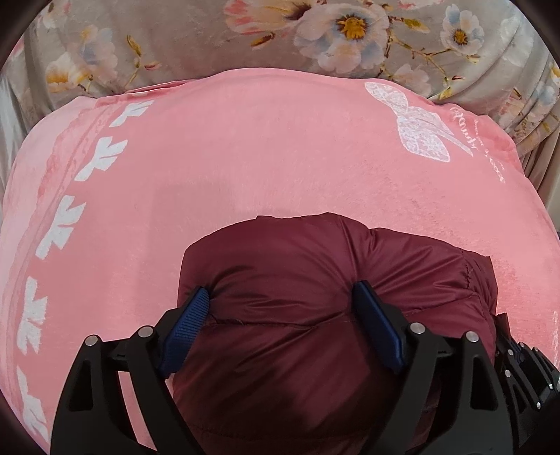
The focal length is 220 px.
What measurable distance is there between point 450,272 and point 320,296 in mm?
89

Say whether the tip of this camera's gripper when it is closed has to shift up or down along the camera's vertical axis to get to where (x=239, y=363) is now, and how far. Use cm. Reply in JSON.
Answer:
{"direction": "down", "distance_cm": 3.1}

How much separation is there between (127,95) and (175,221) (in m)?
0.461

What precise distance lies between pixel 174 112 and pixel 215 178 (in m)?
0.212

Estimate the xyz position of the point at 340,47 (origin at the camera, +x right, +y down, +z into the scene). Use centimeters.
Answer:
(13.5, -40.4, 34.2)

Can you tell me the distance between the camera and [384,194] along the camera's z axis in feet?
0.738

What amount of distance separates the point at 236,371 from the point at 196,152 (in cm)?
26.6

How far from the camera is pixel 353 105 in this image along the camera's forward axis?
13.04 inches

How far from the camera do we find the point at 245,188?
232 millimetres

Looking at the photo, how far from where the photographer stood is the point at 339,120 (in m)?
0.297

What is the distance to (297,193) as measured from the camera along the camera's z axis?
0.746 feet

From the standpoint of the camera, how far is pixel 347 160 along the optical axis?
0.254 metres

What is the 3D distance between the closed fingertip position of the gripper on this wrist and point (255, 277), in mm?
26

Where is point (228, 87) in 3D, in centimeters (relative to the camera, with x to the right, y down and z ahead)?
(-10.0, -27.1, 34.5)

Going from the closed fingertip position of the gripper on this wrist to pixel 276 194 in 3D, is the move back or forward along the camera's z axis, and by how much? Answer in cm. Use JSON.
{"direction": "forward", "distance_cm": 9.6}

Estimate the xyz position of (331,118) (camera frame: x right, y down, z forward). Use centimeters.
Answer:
(8.1, -17.1, 30.0)

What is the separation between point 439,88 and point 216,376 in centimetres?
72.6

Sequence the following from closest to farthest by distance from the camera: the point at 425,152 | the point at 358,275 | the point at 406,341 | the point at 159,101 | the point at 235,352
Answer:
1. the point at 406,341
2. the point at 235,352
3. the point at 358,275
4. the point at 425,152
5. the point at 159,101

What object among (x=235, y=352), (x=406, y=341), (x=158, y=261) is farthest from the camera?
(x=158, y=261)

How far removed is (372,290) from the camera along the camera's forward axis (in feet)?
0.326

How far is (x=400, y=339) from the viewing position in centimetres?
6.6

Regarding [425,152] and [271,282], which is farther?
[425,152]

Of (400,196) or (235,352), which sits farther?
(400,196)

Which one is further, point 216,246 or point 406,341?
point 216,246

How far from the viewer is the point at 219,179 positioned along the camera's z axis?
0.240 meters

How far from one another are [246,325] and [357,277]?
6.6 cm

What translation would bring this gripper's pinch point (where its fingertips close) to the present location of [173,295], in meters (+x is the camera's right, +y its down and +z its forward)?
(-0.091, 0.023, 0.032)
